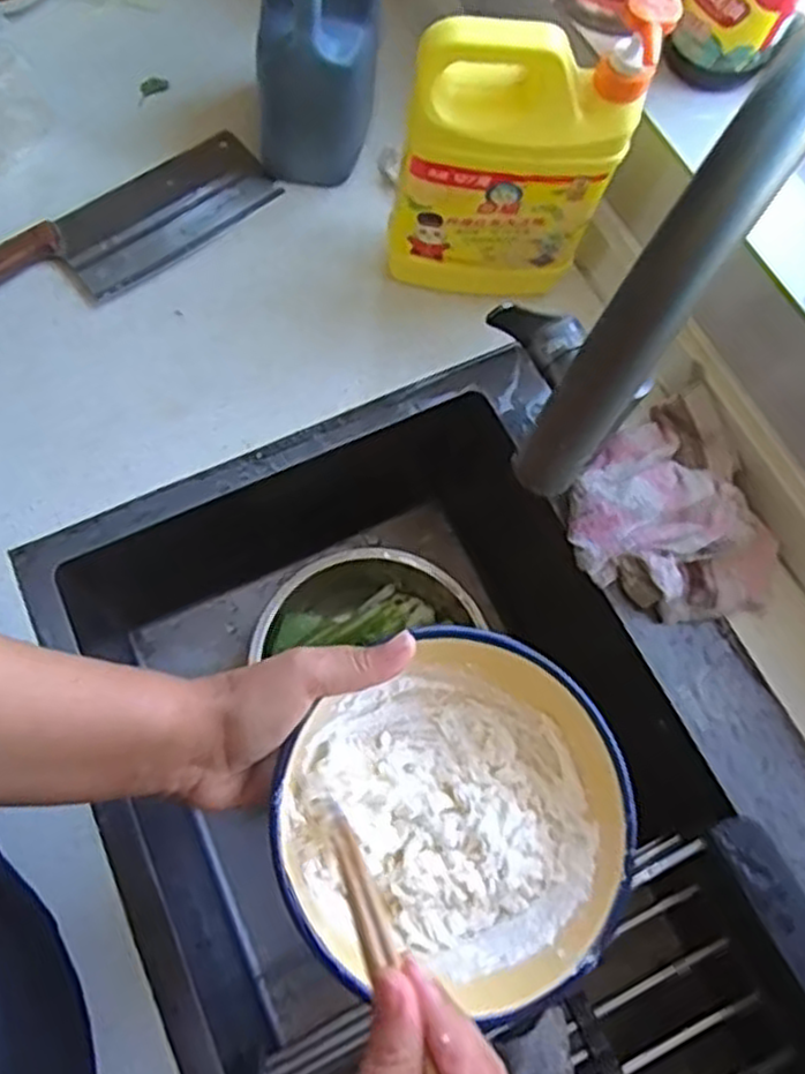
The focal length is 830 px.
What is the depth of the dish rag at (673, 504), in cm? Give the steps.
Opposite edges: (641, 404), (733, 617)
Real size ≈ 16.2 cm
Size in pixels = √((733 - 641)² + (617 - 404)²) = 232 px
Distance = focal length · real size / size in pixels = 830 · 16.2 / 232 = 58.0 cm
